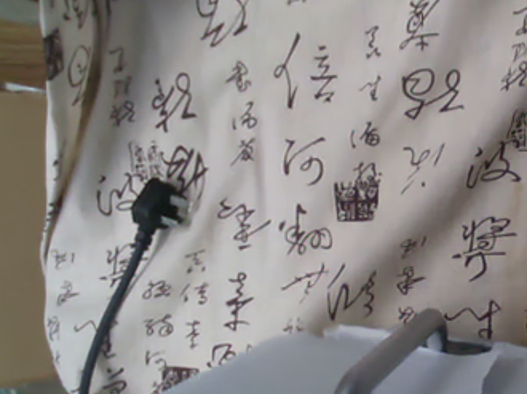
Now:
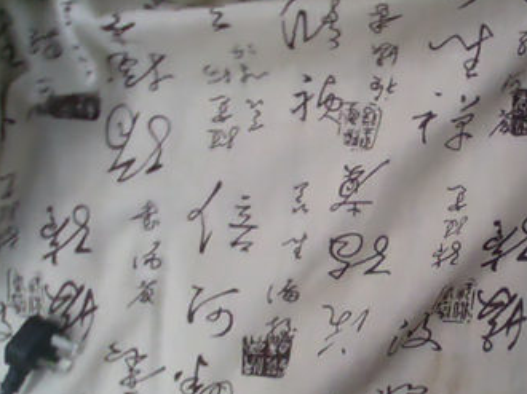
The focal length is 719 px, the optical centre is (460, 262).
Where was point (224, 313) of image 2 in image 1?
[314, 161]
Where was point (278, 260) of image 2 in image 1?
[357, 105]
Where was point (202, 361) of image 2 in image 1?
[300, 209]
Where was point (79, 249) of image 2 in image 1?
[184, 115]
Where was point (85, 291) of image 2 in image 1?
[195, 154]
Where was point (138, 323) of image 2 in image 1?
[242, 180]
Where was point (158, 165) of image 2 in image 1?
[244, 26]
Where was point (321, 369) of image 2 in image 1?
[406, 206]
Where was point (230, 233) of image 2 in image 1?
[313, 86]
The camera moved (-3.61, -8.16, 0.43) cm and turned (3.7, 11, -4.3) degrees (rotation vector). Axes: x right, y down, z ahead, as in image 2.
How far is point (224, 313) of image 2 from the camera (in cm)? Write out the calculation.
Same point in image 1: (314, 161)
Lens distortion: small
Corrected for the turn = (314, 161) rotated by (-3.7, -11, 4.3) degrees = (171, 187)
Parallax in y = 187 - 313 = -126 px
Pixels from centre = 187 - 262 = -75 px
Depth = (focal length × move down - pixels from centre × move ahead) / parallax = (719 × (-8.16) - (-75) × 0.43) / (-126) = (-5867.04 - (-32.25)) / (-126) = -5834.79 / (-126) = 46.3 cm
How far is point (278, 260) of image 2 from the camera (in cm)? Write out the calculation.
Same point in image 1: (357, 105)
Lens distortion: small
Corrected for the turn = (357, 105) rotated by (-3.7, -11, 4.3) degrees = (224, 134)
Parallax in y = 134 - 260 = -126 px
Pixels from centre = 134 - 262 = -128 px
Depth = (focal length × move down - pixels from centre × move ahead) / parallax = (719 × (-8.16) - (-128) × 0.43) / (-126) = (-5867.04 - (-55.04)) / (-126) = -5812 / (-126) = 46.1 cm
